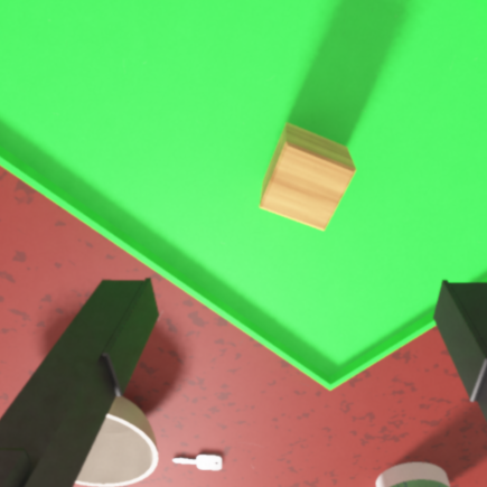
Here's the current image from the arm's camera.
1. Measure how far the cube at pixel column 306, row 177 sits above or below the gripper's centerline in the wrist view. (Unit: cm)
0.9 cm up.
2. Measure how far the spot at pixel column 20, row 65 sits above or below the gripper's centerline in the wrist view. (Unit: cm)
5.0 cm up.
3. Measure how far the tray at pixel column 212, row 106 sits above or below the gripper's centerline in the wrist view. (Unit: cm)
3.2 cm up.
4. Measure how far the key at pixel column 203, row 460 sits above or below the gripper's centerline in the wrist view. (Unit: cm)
27.8 cm down.
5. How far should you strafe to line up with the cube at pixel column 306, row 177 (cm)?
0.5 cm right, approximately.
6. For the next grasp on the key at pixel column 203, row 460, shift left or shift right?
Left for the key at pixel column 203, row 460.
